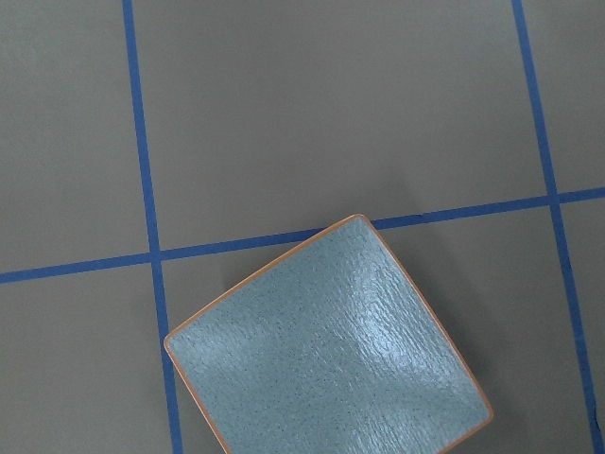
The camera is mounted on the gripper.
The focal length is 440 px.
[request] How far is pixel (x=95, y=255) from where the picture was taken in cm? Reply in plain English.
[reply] It's 44.8 cm away.
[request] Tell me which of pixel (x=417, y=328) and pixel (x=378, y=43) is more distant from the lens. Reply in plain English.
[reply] Pixel (x=378, y=43), by depth.
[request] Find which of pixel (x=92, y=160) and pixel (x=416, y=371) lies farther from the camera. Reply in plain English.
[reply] My answer is pixel (x=92, y=160).
